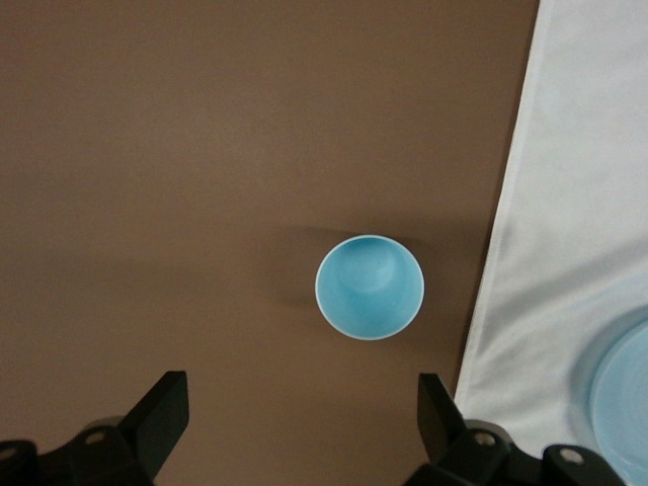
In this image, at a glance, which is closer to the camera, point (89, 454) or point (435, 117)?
point (89, 454)

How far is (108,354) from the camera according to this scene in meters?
0.39

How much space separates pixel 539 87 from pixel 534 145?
4.8 centimetres

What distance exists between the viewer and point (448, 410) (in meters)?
0.12

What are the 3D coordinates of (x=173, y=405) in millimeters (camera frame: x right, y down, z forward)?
(-54, 56, 138)

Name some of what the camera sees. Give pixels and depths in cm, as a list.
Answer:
- table (181, 162): 35.5 cm
- cup (369, 287): 36.0 cm

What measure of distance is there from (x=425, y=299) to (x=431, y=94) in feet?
0.59

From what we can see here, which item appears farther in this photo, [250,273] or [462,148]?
[250,273]

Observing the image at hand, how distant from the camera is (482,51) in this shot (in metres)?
0.33

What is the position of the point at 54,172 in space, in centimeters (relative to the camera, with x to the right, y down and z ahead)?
(-25.5, -7.0, 36.3)

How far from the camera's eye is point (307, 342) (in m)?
0.37

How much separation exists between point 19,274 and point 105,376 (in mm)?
129

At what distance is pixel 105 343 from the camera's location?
38.6 centimetres

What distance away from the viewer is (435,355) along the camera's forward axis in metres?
0.37

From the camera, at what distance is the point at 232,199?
1.173 ft

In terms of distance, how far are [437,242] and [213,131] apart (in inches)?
8.84

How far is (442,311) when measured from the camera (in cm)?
36.2

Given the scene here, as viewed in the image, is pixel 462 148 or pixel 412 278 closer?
pixel 412 278
